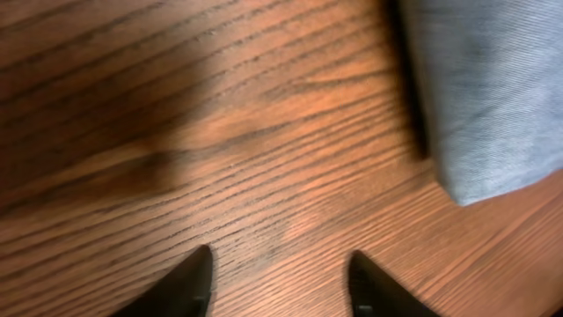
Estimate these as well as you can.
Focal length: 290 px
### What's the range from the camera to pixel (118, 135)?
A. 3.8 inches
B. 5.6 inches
A

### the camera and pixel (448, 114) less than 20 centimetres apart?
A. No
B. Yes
B

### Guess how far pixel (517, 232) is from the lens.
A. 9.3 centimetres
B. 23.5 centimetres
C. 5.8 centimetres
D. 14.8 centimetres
B

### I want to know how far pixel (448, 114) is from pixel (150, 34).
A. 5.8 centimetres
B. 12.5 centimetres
B

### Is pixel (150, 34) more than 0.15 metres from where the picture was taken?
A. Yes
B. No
B

